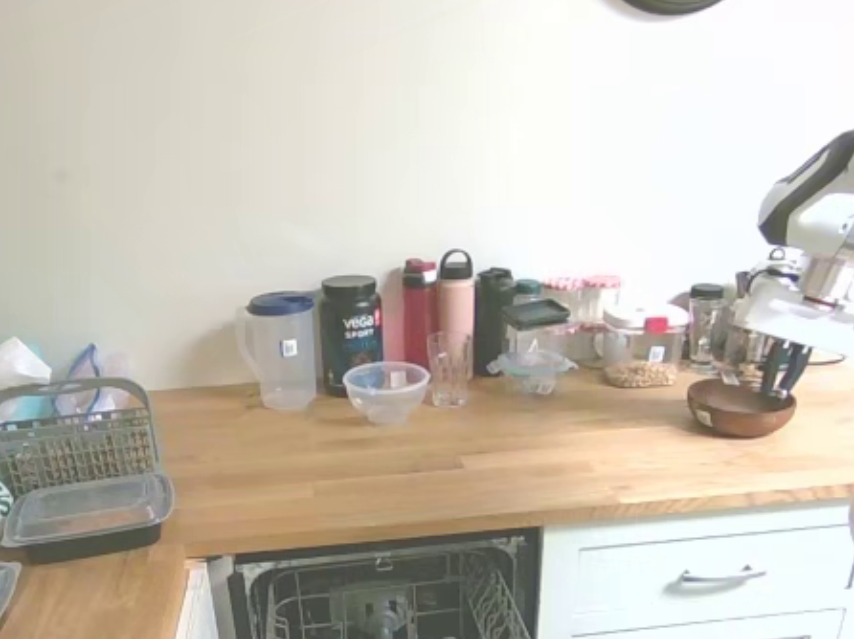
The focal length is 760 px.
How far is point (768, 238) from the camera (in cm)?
106.8
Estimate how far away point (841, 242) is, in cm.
102.4
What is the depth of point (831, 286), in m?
1.110
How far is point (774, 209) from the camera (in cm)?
103.4
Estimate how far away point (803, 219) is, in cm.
102.7
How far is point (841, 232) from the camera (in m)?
1.018
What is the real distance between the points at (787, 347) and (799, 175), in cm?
29.8
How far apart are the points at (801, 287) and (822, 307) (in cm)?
4.4
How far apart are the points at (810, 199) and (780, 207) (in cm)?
5.7
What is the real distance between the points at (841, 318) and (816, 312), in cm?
3.9
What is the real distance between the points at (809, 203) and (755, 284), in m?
0.197
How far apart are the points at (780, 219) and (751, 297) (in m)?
0.150
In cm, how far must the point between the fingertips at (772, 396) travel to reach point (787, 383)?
3.1
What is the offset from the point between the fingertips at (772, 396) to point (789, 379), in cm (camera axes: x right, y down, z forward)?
1.5, -2.6, -2.0
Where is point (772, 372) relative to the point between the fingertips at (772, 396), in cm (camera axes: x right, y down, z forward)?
-0.9, -3.9, -1.7
